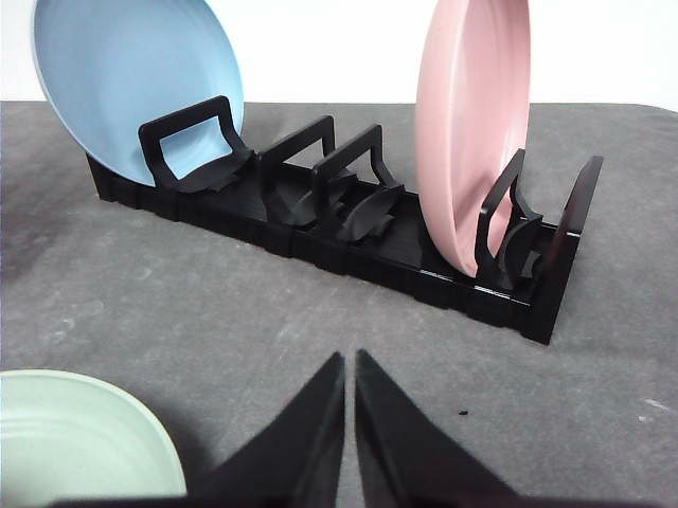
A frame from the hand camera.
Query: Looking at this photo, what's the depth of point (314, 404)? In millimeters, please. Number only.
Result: 81
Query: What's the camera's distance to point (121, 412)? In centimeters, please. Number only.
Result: 22.5
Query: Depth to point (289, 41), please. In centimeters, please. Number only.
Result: 66.0
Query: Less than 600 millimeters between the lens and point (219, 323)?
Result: Yes
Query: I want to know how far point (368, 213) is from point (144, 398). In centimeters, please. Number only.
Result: 20.7
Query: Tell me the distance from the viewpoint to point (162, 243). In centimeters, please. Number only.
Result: 38.4
